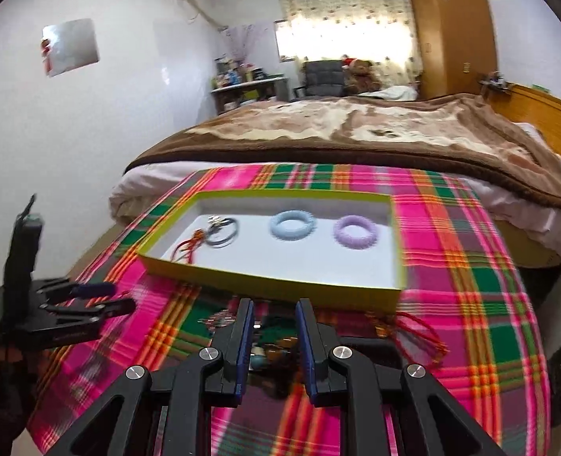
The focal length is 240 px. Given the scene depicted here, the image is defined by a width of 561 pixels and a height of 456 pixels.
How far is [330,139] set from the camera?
30.34 inches

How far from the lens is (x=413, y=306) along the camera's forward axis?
0.608 feet

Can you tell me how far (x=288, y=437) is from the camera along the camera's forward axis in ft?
0.379

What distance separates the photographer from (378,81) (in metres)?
2.056

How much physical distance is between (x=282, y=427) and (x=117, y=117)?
1831 millimetres

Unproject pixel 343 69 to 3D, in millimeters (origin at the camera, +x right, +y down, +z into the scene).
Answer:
(652, -1639, 2055)

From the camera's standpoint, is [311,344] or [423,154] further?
[423,154]

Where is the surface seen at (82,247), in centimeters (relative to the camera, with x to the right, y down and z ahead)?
(-120.1, 9.6, 112.0)

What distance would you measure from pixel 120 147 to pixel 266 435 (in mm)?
1777

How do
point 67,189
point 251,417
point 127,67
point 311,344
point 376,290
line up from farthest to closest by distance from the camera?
point 127,67
point 67,189
point 376,290
point 251,417
point 311,344

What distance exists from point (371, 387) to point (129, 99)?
195.3 centimetres

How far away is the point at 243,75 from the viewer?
236.3cm

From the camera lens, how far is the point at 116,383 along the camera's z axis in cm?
5.0

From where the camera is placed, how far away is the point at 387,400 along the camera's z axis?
60 millimetres

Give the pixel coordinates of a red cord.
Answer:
(419,331)

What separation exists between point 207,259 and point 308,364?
0.721 feet

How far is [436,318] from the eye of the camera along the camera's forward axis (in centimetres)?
17.0

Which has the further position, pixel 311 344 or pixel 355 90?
pixel 355 90
